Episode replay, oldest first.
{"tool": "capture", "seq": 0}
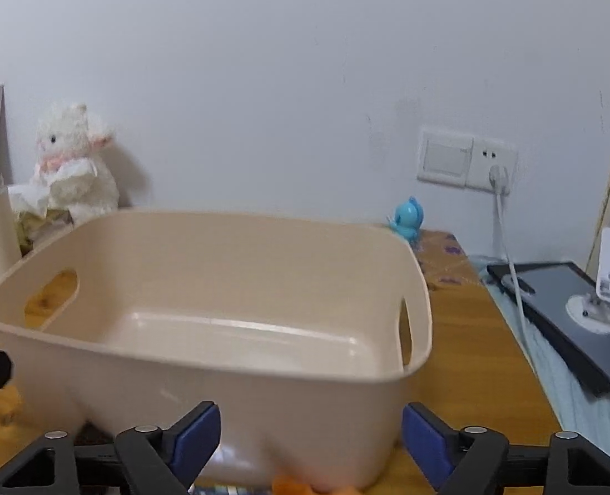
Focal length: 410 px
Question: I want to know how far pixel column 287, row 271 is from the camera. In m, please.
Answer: 0.381m

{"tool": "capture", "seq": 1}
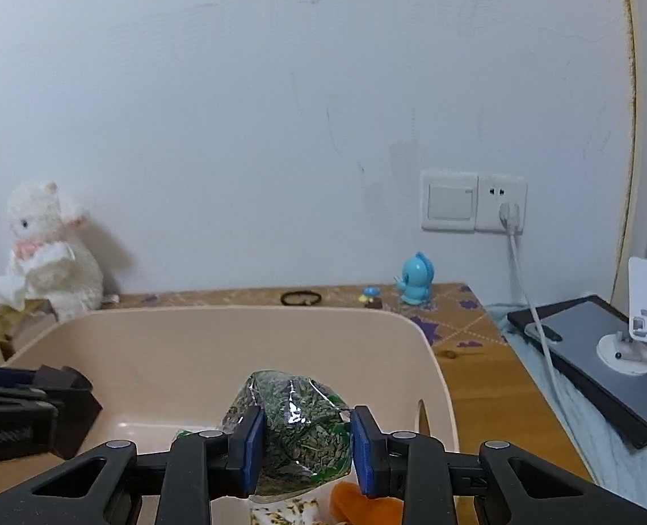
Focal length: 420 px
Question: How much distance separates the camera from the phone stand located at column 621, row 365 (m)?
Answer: 0.464m

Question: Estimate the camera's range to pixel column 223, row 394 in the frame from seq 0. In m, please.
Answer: 0.186m

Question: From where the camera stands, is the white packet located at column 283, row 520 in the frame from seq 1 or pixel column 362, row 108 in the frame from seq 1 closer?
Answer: the white packet located at column 283, row 520 in the frame from seq 1

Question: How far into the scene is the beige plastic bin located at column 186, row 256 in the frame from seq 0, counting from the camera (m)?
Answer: 0.388m

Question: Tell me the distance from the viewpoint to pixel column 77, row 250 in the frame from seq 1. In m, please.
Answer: 0.564m

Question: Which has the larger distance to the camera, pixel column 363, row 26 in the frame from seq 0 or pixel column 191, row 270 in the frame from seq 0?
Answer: pixel column 363, row 26 in the frame from seq 0

